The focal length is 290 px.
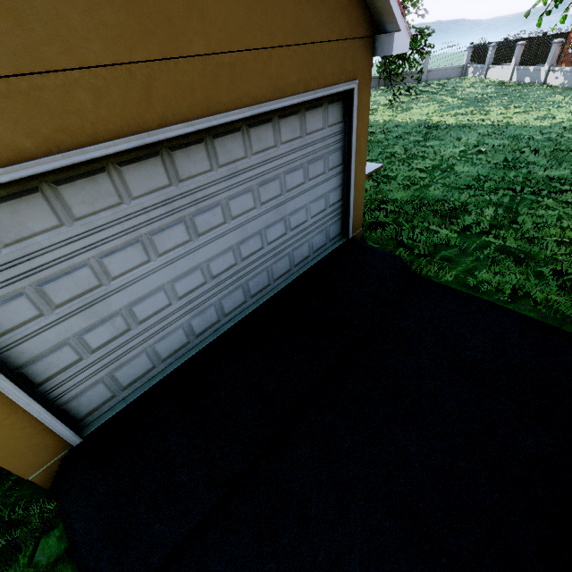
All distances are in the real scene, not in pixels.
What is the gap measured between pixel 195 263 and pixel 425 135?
12.8 meters

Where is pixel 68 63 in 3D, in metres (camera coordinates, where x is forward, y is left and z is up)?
(1.94, 1.48, 1.51)

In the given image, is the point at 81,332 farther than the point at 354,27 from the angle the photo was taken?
No

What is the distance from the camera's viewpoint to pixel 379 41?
405 centimetres

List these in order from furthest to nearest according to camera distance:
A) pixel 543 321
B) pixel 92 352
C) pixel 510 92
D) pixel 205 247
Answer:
pixel 510 92
pixel 543 321
pixel 205 247
pixel 92 352

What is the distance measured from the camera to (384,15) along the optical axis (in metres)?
3.82

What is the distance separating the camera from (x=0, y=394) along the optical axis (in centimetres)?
236

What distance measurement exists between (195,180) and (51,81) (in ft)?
4.23

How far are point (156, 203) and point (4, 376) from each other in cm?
191

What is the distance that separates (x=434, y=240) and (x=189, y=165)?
4.97m

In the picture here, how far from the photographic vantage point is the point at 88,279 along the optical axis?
263 cm

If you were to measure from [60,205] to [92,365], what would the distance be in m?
1.62

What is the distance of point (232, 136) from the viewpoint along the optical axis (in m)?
3.15

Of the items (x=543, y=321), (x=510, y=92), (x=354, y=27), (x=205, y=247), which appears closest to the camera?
(x=205, y=247)

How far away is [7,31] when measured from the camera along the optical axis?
171 centimetres

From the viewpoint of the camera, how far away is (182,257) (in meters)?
3.25

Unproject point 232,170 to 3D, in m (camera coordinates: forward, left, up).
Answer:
(3.31, 0.62, 1.34)

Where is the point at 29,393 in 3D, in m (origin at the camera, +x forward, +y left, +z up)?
(2.59, 2.33, -0.97)

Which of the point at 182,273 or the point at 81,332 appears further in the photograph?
the point at 182,273

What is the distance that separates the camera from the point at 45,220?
2.24 meters

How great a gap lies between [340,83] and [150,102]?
2.71m

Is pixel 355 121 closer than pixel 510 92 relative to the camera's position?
Yes

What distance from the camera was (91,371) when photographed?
2.96 metres
